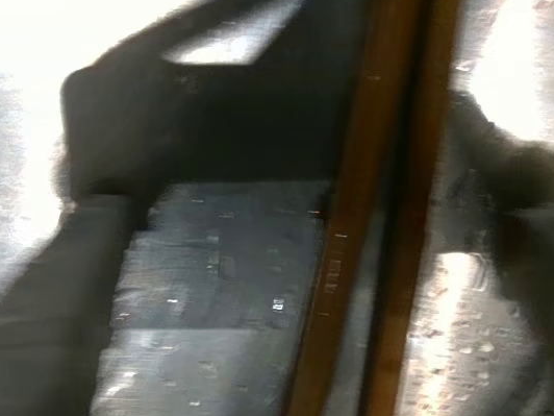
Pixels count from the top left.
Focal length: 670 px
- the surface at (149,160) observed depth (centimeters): 12.2
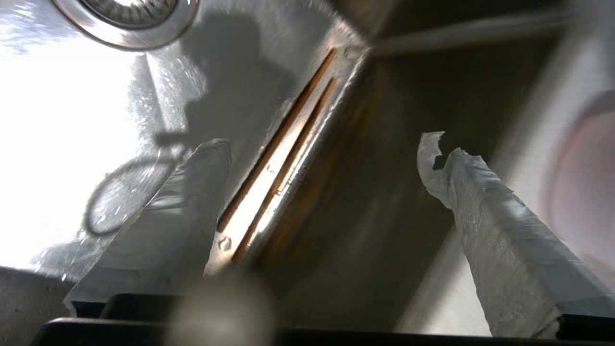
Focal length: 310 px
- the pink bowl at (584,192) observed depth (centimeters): 20.0
